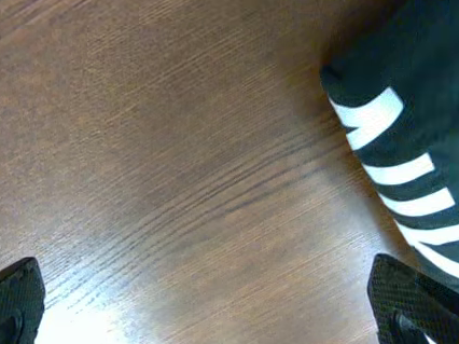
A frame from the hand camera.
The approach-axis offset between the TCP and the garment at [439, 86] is 12.9 cm.
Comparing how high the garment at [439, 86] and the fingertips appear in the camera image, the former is higher.
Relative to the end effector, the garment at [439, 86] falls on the right.
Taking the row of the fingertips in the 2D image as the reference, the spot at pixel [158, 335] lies below it.
